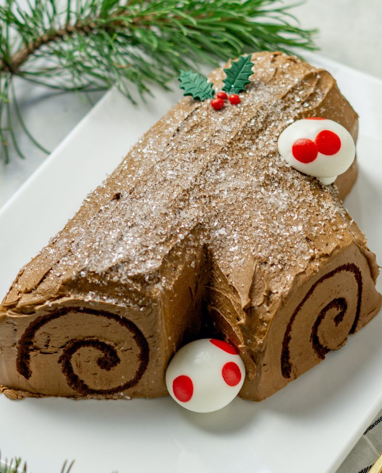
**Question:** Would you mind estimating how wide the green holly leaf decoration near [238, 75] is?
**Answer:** ~1.6 cm

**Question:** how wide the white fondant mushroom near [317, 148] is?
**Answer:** ~4.2 cm

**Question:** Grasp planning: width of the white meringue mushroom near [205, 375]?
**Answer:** ~4.1 cm

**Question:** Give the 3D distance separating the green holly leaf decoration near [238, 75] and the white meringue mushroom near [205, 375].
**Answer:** ~17.5 cm

